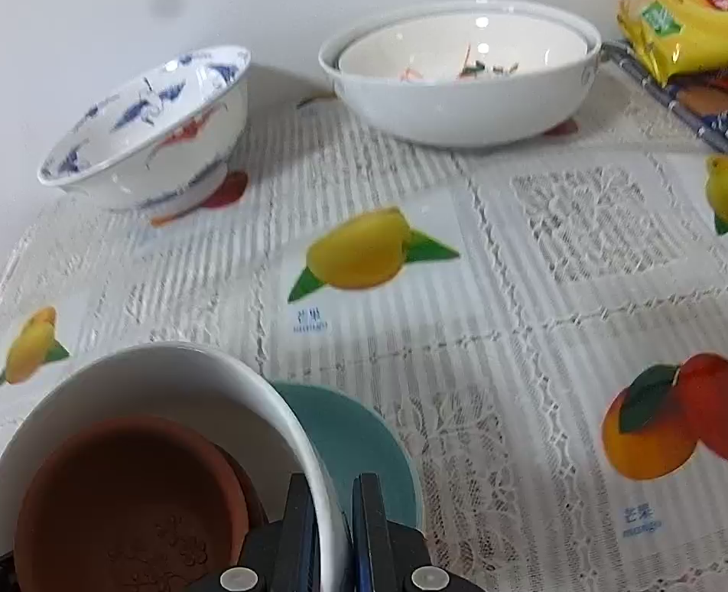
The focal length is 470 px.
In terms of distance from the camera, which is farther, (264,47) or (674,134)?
(264,47)

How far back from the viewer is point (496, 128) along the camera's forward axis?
0.262 m

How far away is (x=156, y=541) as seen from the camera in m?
0.109

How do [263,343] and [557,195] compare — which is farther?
[557,195]

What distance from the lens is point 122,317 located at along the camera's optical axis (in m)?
0.271

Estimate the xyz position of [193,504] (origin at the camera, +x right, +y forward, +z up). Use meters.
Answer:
(-0.046, 0.111, -0.055)

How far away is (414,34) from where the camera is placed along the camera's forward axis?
35.5 cm

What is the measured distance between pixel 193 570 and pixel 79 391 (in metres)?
0.066

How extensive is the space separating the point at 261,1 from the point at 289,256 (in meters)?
0.258

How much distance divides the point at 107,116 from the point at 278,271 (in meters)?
0.256

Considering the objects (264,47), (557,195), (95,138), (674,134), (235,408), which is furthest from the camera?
(264,47)

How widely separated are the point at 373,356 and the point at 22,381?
0.245 meters

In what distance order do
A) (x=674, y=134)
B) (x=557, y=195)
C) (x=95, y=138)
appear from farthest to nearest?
(x=95, y=138) → (x=674, y=134) → (x=557, y=195)

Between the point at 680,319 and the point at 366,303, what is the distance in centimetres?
15.5

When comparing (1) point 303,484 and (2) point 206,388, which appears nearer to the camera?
(1) point 303,484

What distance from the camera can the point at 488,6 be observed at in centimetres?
33.9

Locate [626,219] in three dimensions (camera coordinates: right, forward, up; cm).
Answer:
(14.7, 23.4, 4.7)

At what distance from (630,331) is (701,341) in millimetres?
38

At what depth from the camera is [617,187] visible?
24.9 centimetres

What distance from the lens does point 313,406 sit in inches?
6.10

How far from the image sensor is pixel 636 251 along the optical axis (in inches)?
8.57

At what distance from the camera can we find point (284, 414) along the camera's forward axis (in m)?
0.099

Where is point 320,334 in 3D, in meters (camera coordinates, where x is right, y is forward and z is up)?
(-0.021, 0.225, -0.018)
